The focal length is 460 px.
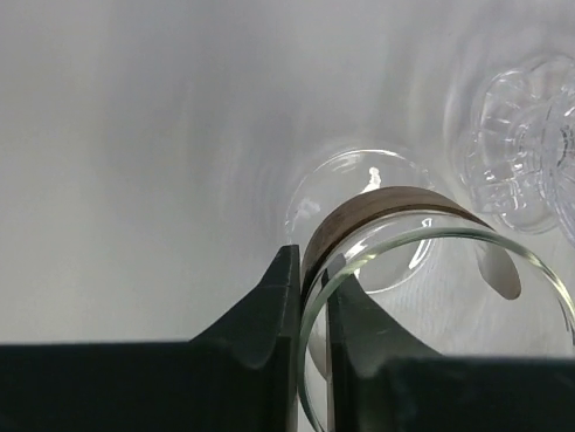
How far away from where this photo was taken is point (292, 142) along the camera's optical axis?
235mm

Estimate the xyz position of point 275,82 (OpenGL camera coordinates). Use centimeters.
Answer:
(-0.6, 6.7, -23.0)

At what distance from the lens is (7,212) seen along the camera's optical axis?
227 millimetres

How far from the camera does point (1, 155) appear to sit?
222mm

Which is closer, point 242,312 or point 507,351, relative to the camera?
point 242,312

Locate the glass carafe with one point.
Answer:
(380, 210)

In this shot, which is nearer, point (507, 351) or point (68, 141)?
point (507, 351)

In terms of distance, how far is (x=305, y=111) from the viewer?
233mm

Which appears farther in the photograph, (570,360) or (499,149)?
(499,149)

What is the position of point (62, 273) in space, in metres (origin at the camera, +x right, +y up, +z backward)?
(-0.113, -0.029, -0.234)

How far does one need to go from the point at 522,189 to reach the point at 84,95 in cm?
23.7

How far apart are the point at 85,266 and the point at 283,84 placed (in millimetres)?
135

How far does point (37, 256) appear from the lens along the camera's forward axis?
0.23 m

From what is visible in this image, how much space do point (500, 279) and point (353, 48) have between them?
133 mm

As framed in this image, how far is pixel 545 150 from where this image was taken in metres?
0.25

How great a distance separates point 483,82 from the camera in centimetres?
24.0

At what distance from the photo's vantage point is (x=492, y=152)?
24.7 centimetres

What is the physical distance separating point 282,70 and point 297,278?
13.6 centimetres
